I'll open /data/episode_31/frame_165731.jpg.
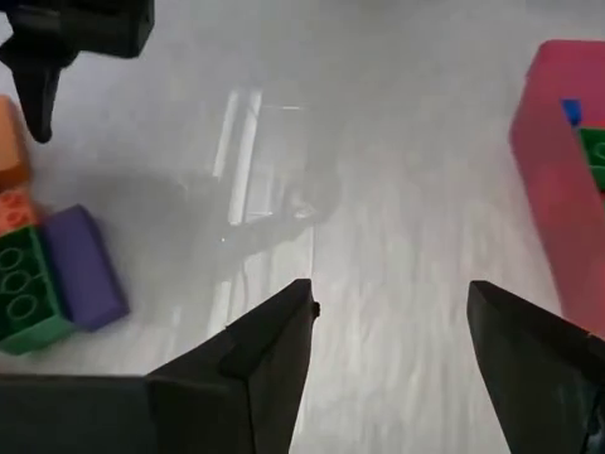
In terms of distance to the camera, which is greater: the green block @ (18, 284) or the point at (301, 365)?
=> the green block @ (18, 284)
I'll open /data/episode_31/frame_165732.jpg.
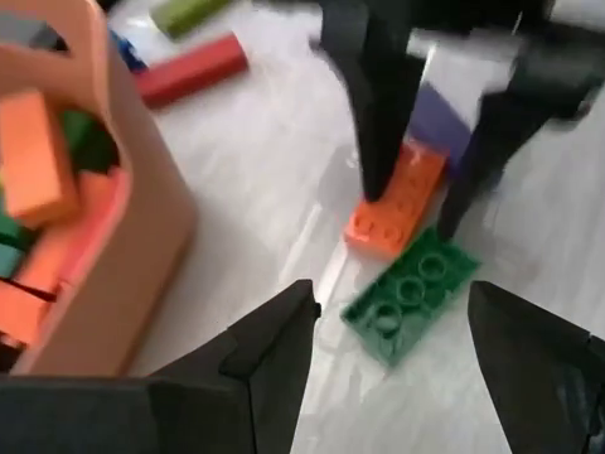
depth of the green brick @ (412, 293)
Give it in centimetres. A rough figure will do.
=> 19 cm
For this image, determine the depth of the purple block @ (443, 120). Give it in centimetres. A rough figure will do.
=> 23 cm
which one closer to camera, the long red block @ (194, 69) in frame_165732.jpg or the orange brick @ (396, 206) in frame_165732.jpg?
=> the orange brick
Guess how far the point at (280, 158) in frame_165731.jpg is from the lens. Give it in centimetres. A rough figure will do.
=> 30 cm
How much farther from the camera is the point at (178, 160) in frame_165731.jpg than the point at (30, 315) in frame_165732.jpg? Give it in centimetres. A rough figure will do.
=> 10 cm
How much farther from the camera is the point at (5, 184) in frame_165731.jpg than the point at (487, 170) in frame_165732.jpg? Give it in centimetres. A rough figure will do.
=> 13 cm
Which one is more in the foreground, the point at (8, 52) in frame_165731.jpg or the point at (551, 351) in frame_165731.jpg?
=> the point at (551, 351) in frame_165731.jpg
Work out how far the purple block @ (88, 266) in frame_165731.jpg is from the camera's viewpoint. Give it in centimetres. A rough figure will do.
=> 24 cm
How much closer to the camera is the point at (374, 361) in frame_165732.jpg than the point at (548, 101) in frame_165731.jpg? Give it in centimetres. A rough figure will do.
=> 4 cm
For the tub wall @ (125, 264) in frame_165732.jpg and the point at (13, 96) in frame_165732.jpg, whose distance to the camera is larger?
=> the point at (13, 96) in frame_165732.jpg
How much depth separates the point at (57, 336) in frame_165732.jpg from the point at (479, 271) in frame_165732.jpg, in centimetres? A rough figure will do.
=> 5 cm
